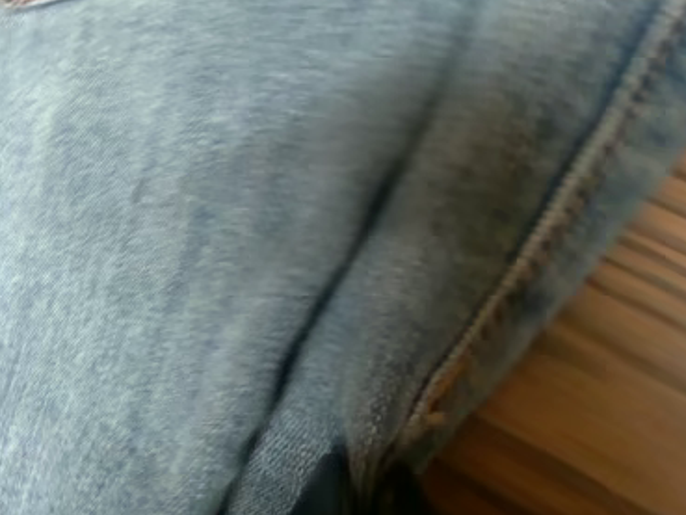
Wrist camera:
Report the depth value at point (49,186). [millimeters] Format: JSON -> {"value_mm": 123}
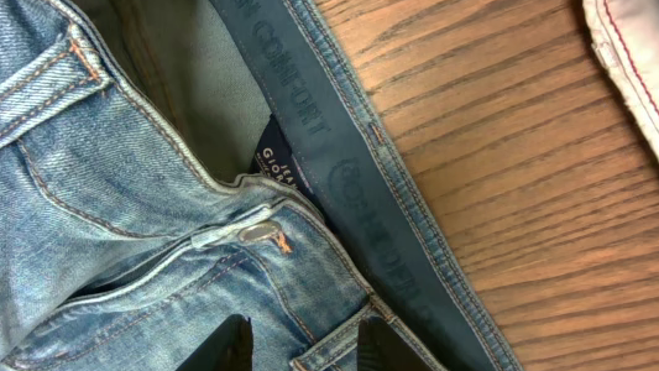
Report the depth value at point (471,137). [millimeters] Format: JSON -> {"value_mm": 173}
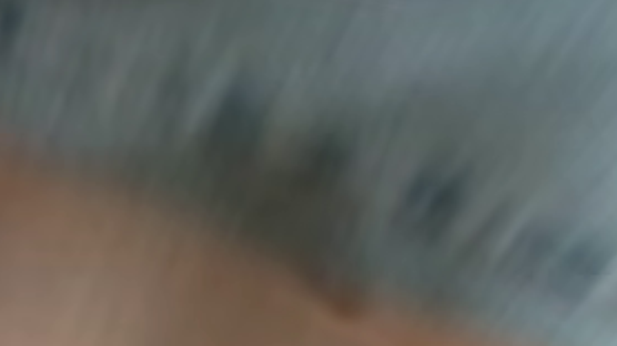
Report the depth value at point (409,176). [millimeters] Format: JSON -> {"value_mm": 101}
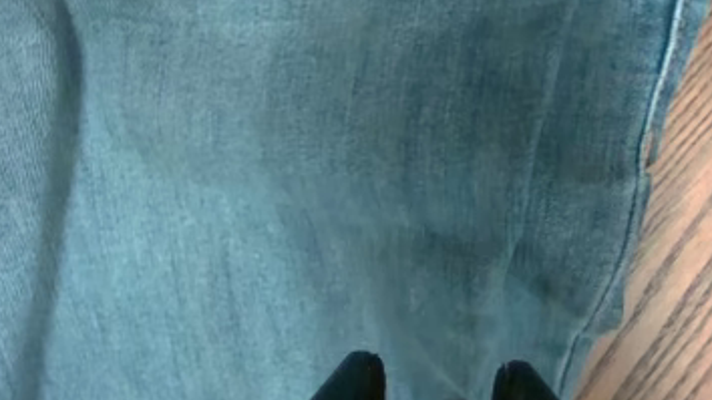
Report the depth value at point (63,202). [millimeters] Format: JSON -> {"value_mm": 215}
